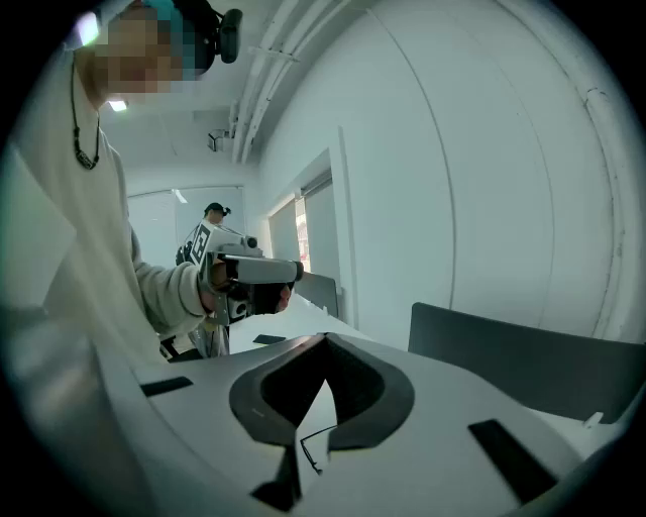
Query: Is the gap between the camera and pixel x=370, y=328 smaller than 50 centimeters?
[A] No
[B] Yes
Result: [A]
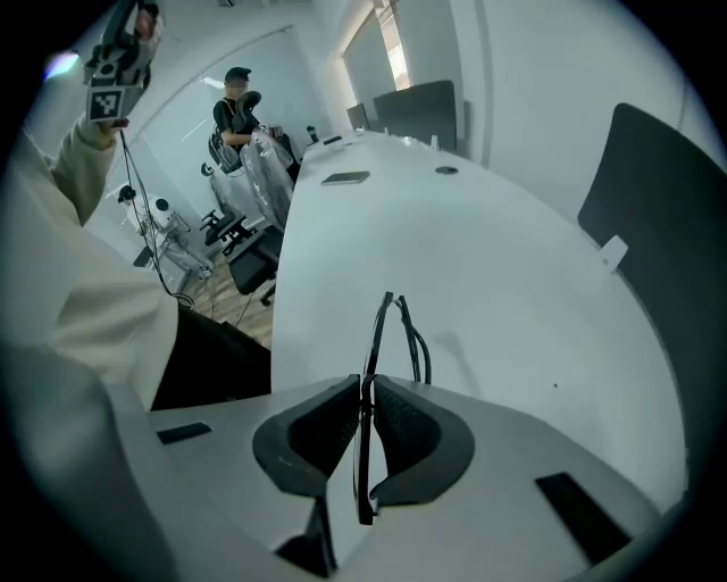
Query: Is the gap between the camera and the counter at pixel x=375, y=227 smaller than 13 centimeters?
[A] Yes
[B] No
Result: [B]
